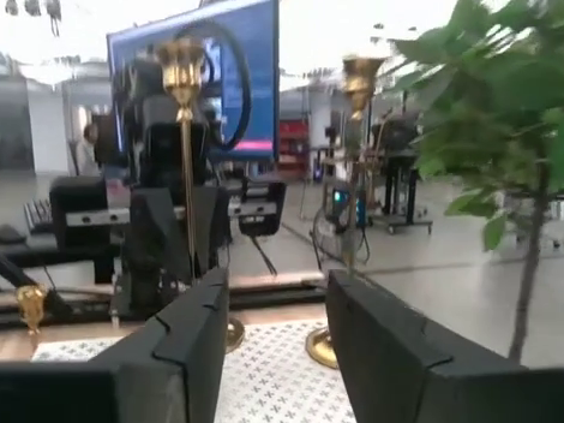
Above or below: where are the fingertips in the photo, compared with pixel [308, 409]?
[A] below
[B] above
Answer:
[B]
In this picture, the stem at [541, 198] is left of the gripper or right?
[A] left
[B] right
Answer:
[B]
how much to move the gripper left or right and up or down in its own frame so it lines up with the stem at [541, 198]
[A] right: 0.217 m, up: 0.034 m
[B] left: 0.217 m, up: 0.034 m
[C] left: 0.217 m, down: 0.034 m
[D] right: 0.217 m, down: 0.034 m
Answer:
[D]
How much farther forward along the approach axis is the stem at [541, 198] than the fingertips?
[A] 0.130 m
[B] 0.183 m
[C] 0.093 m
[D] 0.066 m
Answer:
[B]
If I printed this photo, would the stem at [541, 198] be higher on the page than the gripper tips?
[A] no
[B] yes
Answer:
[B]
